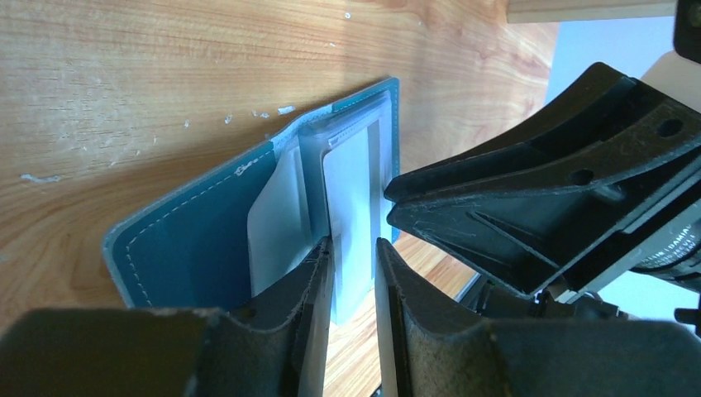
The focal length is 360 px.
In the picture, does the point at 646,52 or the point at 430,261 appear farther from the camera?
the point at 646,52

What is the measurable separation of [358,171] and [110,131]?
90 millimetres

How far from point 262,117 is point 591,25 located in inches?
26.00

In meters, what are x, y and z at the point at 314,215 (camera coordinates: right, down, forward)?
(-0.017, 0.005, 0.142)

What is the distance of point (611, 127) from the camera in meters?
0.167

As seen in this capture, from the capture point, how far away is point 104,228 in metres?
0.096

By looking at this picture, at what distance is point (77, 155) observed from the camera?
0.087 meters

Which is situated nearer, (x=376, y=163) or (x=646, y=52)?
(x=376, y=163)

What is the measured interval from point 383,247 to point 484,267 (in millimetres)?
73

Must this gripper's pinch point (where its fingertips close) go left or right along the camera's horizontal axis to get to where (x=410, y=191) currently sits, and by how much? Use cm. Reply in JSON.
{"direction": "right", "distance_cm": 2.9}

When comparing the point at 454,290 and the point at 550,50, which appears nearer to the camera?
the point at 454,290

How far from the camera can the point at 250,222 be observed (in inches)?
4.82

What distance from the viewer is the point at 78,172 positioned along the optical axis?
0.088 metres

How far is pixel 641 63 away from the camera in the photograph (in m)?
0.550

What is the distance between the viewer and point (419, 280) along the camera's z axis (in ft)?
0.322

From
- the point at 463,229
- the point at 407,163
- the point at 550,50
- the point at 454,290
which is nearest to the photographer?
the point at 463,229

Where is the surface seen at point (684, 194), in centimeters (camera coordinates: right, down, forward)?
(13.1, -0.3, 14.2)

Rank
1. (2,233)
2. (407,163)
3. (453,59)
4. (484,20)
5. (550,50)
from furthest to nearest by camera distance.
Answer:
(550,50), (484,20), (453,59), (407,163), (2,233)

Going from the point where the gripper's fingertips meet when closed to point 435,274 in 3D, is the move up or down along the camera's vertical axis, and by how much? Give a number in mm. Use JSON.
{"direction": "down", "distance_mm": 48}

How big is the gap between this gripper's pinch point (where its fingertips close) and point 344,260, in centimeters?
1.1

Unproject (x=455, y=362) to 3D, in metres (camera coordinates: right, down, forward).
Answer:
(0.011, 0.017, 0.038)

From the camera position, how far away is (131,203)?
10.0cm

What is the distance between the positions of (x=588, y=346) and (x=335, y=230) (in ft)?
0.386

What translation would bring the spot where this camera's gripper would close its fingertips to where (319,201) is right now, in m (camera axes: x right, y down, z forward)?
(-0.013, -0.018, -0.011)

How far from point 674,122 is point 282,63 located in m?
0.148

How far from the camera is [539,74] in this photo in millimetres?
510

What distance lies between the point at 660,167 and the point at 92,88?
188mm
